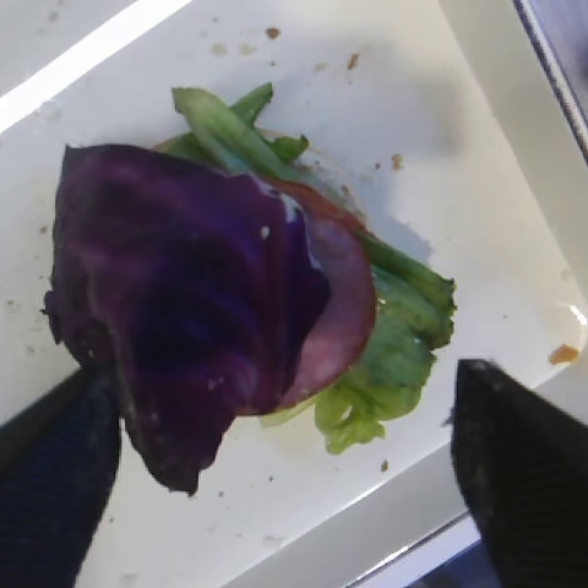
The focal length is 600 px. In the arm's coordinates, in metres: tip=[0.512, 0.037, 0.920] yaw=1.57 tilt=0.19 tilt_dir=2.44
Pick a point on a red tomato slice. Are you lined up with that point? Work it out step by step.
Red tomato slice: pixel (337, 312)
Going straight down, the gripper lands at: (271, 354)
Error right in the image ~ 0.017 m
Error up in the image ~ 0.008 m
Image right, in the arm's axes = (cos(yaw), sin(yaw)) = (cos(1.57), sin(1.57)) = (0.001, 1.000)
Image up, in the arm's axes = (-sin(yaw), cos(yaw)) = (-1.000, 0.001)
Move = error right * image right + error up * image up = 0.017 * (0.001, 1.000) + 0.008 * (-1.000, 0.001) = (-0.008, 0.017) m
New position = tip + move = (0.512, 0.037) + (-0.008, 0.017) = (0.504, 0.054) m
Distance to move = sqrt((-0.008)**2 + 0.017**2) = 0.019 m
Lined up (within 0.02 m)? 0.019 < 0.02, so yes
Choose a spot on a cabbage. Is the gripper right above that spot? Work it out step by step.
Cabbage: pixel (185, 308)
Going straight down, the gripper lands at: (271, 354)
Error right in the image ~ -0.020 m
Error up in the image ~ 0.013 m
Image right, in the arm's axes = (cos(yaw), sin(yaw)) = (cos(1.57), sin(1.57)) = (0.001, 1.000)
Image up, in the arm's axes = (-sin(yaw), cos(yaw)) = (-1.000, 0.001)
Move = error right * image right + error up * image up = -0.020 * (0.001, 1.000) + 0.013 * (-1.000, 0.001) = (-0.013, -0.020) m
New position = tip + move = (0.512, 0.037) + (-0.013, -0.020) = (0.499, 0.017) m
Distance to move = sqrt((-0.013)**2 + (-0.020)**2) = 0.024 m
Lined up (within 0.02 m)? 0.024 >= 0.02, so no
